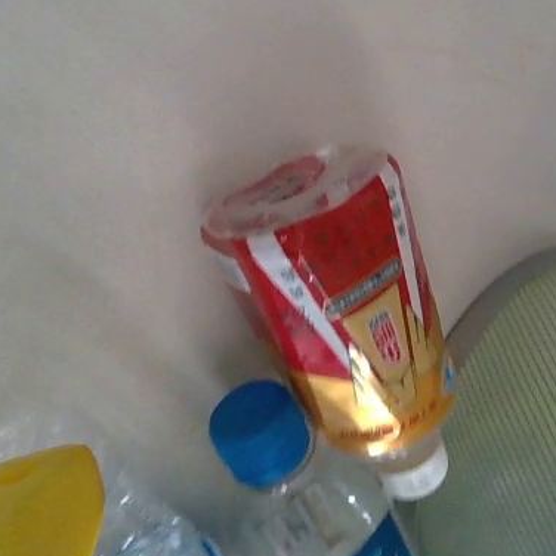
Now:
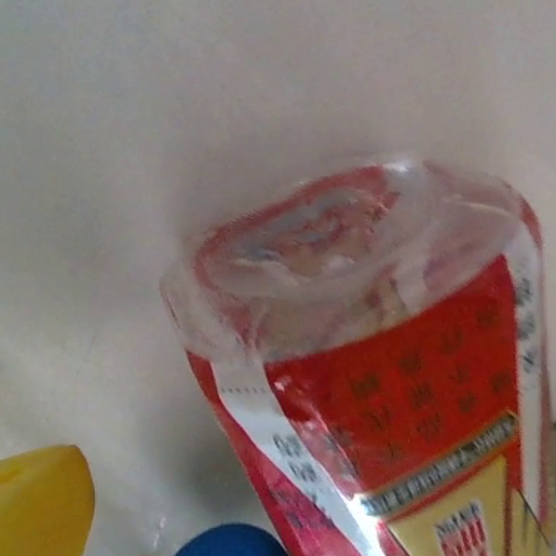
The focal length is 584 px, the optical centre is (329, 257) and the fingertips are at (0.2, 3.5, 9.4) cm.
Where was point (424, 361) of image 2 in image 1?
[348, 227]
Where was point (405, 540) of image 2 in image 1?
[352, 330]
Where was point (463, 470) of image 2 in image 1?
[376, 290]
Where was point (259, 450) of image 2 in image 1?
[273, 285]
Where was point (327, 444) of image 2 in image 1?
[307, 270]
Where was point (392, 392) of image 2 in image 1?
[334, 243]
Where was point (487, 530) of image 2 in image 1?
[395, 328]
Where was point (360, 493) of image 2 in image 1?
[326, 299]
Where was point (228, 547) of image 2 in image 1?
[250, 391]
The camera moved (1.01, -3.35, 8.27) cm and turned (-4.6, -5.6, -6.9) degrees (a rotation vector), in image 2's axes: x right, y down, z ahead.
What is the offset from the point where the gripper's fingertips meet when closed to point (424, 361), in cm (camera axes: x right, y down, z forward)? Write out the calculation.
Match in image 1: (348, 227)
Lens distortion: small
Without the rotation = (348, 227) rotated by (4.6, 5.6, 6.9) degrees = (412, 185)
Parallax in y = 185 - 361 = -176 px
Pixels from centre = 185 - 257 = -72 px
Depth = (focal length * move down - pixels from centre * move ahead) / parallax = (584 * (-3.35) - (-72) * 8.27) / (-176) = (-1956.4 - (-595.44)) / (-176) = -1360.96 / (-176) = 7.7 cm
Right of the camera = (x - centre x) * depth / focal length = (424 - 329) * 7.7 / 584 = 1.3 cm
Down from the camera = (y - centre y) * depth / focal length = (361 - 257) * 7.7 / 584 = 1.4 cm
Offset = (right, down, depth) - fingertips = (1.3, 1.4, 7.7) - (0.2, 3.5, 9.4) = (1.1, -2.1, -1.7) cm
Between the fingers? no
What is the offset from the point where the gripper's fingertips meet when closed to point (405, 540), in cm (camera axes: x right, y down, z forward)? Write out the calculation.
Match in image 1: (352, 330)
Lens distortion: small
Without the rotation = (352, 330) rotated by (4.6, 5.6, 6.9) degrees = (403, 289)
Parallax in y = 289 - 540 = -251 px
Pixels from centre = 289 - 257 = 32 px
Depth = (focal length * move down - pixels from centre * move ahead) / parallax = (584 * (-3.35) - 32 * 8.27) / (-251) = (-1956.4 - 264.64) / (-251) = -2221.04 / (-251) = 8.8 cm
Right of the camera = (x - centre x) * depth / focal length = (405 - 329) * 8.8 / 584 = 1.1 cm
Down from the camera = (y - centre y) * depth / focal length = (540 - 257) * 8.8 / 584 = 4.3 cm
Offset = (right, down, depth) - fingertips = (1.1, 4.3, 8.8) - (0.2, 3.5, 9.4) = (0.9, 0.8, -0.6) cm
Between the fingers? yes
